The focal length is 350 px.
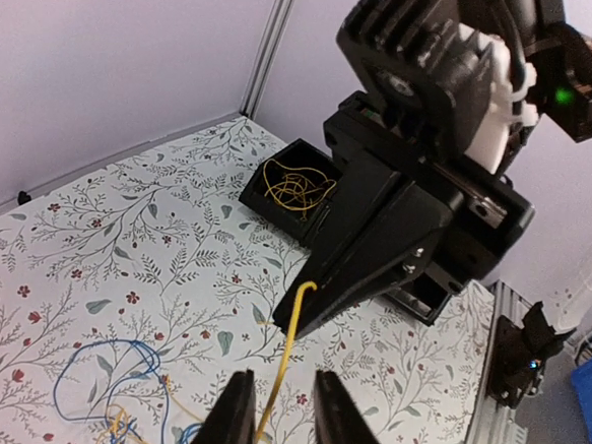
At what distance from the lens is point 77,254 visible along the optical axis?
1.279ft

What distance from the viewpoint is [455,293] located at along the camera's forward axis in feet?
0.542

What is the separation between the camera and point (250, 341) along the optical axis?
15.98 inches

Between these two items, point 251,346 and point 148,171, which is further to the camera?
point 148,171

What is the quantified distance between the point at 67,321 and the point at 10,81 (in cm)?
30.9

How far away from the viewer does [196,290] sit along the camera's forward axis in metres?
0.428

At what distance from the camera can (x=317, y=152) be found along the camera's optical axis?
62.2 cm

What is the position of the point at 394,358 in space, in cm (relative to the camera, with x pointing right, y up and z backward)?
(14.2, -19.6, -46.0)

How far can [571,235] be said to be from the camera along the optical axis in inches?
22.43

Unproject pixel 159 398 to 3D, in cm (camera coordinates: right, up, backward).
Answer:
(-14.2, -18.8, -31.5)

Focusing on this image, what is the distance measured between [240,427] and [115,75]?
1.782ft

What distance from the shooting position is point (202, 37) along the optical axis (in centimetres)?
55.8

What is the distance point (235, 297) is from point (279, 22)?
23.46 inches

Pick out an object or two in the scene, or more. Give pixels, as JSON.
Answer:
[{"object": "yellow cable", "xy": [284, 366]}]

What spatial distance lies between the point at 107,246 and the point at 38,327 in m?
0.149

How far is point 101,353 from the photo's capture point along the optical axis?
0.321 m

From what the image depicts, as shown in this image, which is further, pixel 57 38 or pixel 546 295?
pixel 546 295

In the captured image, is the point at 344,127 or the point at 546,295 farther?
the point at 546,295
